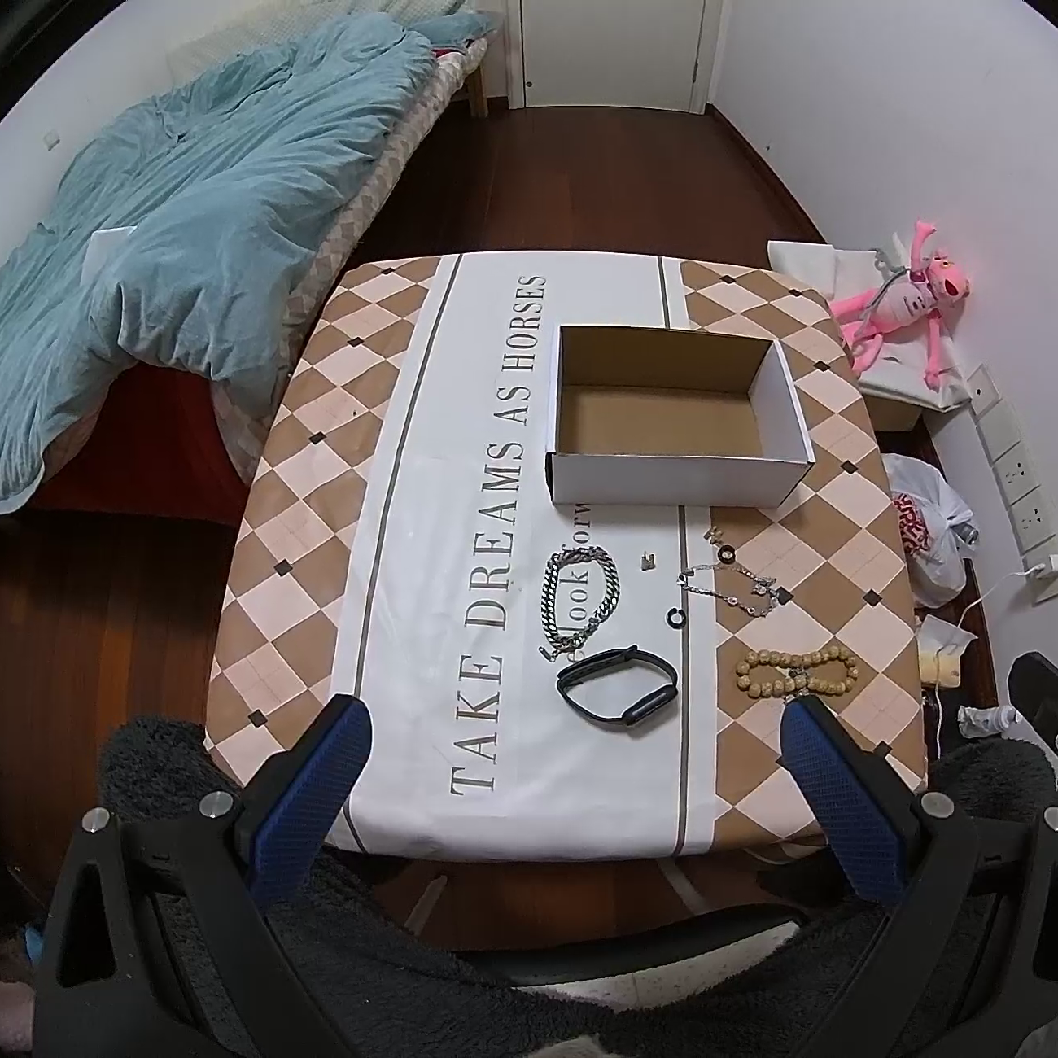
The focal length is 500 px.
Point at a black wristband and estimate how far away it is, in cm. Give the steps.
Pixel: (611, 659)
Edge pixels: (604, 651), (635, 724)
Size in pixels = √((635 - 604)² + (724 - 651)²) = 79 px
Actual size ≈ 5.3 cm
Depth = focal length · actual size / size in pixels = 500 · 5.3 / 79 = 33.5 cm
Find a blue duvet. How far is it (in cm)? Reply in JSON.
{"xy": [209, 262], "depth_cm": 33.9}
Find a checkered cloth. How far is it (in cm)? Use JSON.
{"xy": [833, 548], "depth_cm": 36.2}
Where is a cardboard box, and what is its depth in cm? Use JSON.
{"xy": [657, 417], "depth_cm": 40.2}
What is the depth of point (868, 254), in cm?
83.8
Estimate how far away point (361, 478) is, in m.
0.380
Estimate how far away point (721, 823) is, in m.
0.289
